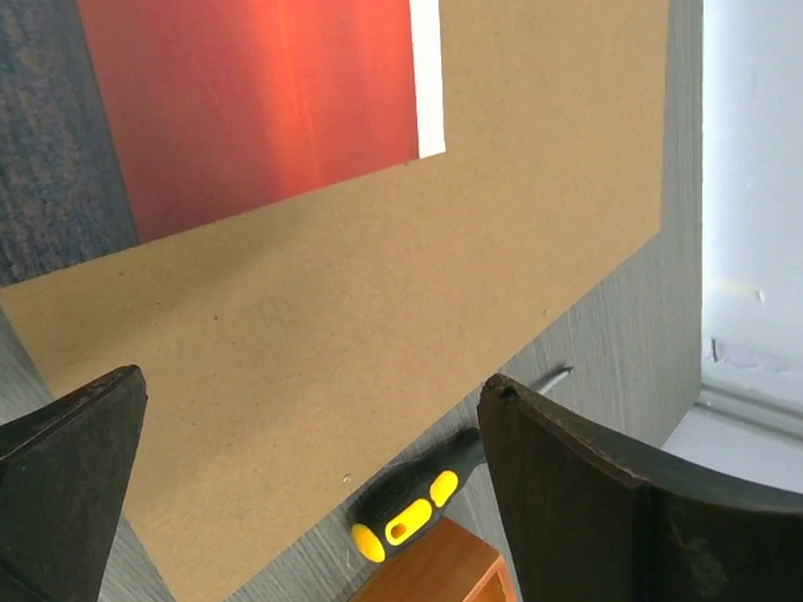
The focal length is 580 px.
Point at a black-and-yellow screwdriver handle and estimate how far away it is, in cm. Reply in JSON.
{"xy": [399, 509], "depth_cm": 27.7}
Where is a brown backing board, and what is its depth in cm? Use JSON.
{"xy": [313, 320], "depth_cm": 23.8}
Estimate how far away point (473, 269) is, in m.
0.295
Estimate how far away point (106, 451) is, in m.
0.125
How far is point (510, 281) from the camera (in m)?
0.317
